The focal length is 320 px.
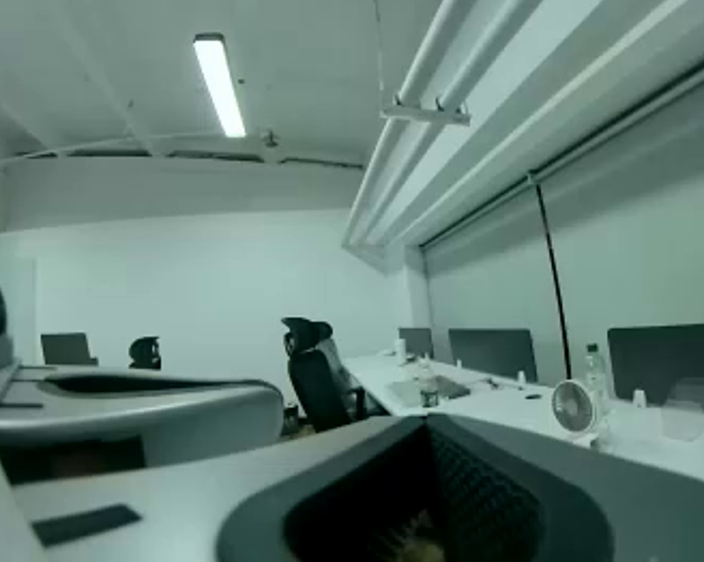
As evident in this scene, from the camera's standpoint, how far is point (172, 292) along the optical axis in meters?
3.569

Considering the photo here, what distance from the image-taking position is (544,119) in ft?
3.571

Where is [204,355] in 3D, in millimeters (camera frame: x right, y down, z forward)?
(-1592, 791, 3474)

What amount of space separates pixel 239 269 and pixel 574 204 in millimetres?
3403

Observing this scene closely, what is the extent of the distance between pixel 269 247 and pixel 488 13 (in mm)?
3189

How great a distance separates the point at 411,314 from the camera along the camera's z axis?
310.9 centimetres

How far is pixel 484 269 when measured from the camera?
2.084 m

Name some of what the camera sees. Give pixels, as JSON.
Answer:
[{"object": "black chair", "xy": [312, 365]}]

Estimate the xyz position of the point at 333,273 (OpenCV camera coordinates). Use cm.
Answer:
(-21.8, -8.8, 387.5)

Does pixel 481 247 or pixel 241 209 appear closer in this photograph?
pixel 481 247

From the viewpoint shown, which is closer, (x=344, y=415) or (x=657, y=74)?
(x=657, y=74)

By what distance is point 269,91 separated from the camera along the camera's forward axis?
2.919 metres

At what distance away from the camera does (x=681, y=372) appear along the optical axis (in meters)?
0.562

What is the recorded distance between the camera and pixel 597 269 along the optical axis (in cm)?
112.1

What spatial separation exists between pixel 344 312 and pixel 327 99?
2298mm

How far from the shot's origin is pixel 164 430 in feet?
0.309

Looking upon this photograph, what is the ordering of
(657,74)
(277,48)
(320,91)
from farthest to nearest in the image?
(320,91), (277,48), (657,74)

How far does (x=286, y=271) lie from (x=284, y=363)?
1.029 metres
